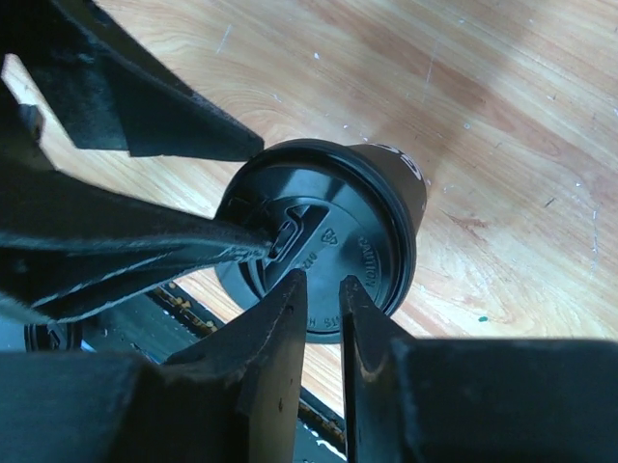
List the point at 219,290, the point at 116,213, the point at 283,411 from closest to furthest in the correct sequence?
the point at 283,411
the point at 116,213
the point at 219,290

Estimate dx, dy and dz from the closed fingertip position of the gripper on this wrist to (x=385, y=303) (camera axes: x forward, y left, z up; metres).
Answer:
(0.016, -0.026, -0.012)

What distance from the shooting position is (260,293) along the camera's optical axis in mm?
182

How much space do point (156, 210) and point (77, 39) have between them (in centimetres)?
5.5

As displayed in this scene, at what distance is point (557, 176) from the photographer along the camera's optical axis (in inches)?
8.74

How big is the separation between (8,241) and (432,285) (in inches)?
9.43

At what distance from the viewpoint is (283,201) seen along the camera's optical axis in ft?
0.54

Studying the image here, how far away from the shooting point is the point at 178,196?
0.35m

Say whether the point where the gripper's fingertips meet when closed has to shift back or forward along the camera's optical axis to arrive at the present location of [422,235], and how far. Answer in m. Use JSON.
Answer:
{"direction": "forward", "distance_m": 0.119}

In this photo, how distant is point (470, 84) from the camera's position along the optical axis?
0.23m

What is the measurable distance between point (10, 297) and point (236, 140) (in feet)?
0.31

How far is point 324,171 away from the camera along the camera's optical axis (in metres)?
0.15

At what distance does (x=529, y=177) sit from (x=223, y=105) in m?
0.21

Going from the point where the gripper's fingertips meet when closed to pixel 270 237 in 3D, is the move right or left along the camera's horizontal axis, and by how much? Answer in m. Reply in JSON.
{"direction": "left", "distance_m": 0.020}

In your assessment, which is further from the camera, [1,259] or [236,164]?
[236,164]

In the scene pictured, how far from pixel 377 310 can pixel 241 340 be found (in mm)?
35

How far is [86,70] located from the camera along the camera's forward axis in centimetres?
13.5

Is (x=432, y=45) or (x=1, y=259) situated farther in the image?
(x=432, y=45)

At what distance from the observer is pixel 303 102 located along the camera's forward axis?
27.6 centimetres

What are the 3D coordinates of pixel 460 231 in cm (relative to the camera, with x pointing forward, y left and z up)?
(25.6, -9.6, 0.0)

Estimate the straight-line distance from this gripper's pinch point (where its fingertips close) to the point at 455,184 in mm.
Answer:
139

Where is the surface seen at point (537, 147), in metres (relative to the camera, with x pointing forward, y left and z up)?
(0.222, -0.128, 0.047)

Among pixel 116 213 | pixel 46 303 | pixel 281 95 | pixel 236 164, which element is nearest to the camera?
pixel 116 213

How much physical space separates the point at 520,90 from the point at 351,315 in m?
0.19

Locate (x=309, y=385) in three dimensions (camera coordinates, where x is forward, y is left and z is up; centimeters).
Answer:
(35.6, -0.1, -13.2)

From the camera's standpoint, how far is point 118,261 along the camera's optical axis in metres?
0.14

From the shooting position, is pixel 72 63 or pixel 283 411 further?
pixel 72 63
